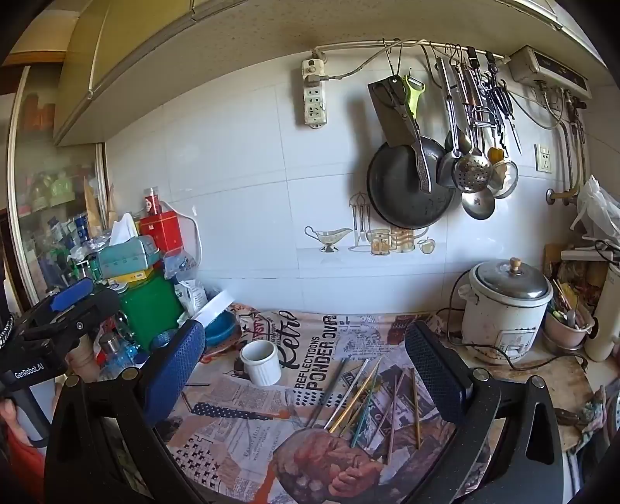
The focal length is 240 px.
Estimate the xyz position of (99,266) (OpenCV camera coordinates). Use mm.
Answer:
(-672, 33, 577)

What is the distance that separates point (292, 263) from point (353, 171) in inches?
12.43

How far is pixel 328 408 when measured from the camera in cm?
44.1

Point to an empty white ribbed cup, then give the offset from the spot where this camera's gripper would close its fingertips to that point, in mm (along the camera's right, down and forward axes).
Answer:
[261, 362], offset (-93, 201, 363)

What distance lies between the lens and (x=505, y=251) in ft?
1.752

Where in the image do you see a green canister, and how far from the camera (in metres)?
(151, 306), 0.596 metres

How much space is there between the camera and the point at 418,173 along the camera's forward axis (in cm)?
45.3

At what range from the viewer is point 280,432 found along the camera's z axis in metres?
0.390

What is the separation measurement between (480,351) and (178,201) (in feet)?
3.312

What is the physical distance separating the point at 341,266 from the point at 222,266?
0.393 metres

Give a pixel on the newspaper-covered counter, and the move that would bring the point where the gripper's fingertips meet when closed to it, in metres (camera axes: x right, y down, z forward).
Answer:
(240, 426), offset (-0.134, 0.328, 0.276)

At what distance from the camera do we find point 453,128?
40.9 centimetres

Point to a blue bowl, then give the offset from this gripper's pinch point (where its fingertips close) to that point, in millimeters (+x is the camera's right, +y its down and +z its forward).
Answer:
[220,325], offset (-260, 182, 572)

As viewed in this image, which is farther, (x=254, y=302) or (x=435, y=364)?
(x=254, y=302)

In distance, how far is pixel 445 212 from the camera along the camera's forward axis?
1.823ft

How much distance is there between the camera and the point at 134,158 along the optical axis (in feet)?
2.373

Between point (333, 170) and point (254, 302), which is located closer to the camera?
point (333, 170)

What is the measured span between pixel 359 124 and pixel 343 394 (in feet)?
2.153

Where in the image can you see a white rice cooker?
(508, 306)

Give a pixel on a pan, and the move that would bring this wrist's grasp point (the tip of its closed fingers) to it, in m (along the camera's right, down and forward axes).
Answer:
(410,186), offset (0.244, -0.196, 0.361)

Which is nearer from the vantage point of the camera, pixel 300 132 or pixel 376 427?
pixel 376 427

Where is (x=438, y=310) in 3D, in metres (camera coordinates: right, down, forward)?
(0.414, 0.167, 0.636)

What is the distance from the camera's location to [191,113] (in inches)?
24.37
